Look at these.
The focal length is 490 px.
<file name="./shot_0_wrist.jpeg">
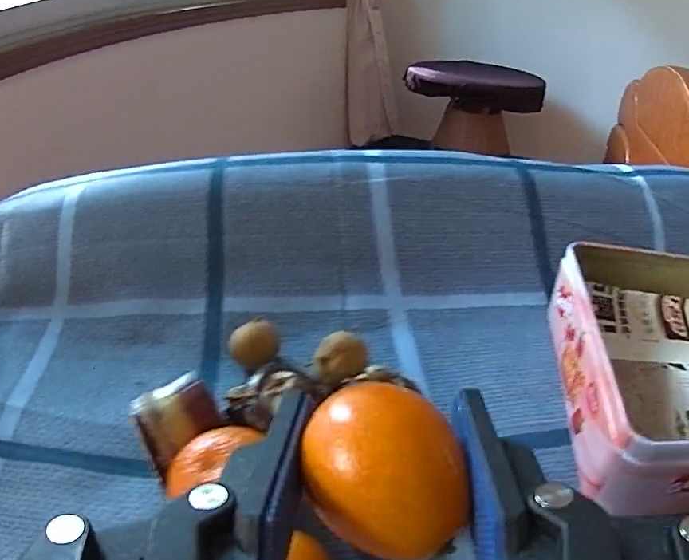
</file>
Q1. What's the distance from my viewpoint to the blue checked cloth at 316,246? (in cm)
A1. About 29.4 centimeters.

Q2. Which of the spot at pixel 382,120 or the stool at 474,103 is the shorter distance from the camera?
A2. Should be the stool at 474,103.

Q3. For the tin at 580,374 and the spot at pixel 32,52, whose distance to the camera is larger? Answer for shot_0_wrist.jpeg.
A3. Farther: the spot at pixel 32,52

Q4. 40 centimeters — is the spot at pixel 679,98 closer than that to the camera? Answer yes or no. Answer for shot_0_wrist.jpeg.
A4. no

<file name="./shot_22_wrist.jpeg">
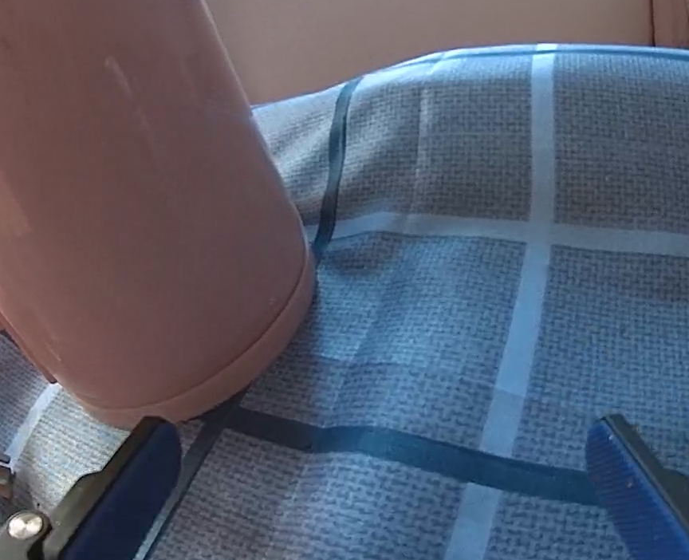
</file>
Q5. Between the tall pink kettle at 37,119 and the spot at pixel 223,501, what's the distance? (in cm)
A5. approx 13.2 centimeters

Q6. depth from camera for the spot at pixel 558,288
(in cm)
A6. The spot at pixel 558,288 sits about 17.1 centimeters away.

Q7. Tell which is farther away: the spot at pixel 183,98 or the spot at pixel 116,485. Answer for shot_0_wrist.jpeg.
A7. The spot at pixel 183,98 sits farther back.

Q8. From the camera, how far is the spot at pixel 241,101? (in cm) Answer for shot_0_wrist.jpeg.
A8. Around 160.1 centimeters.

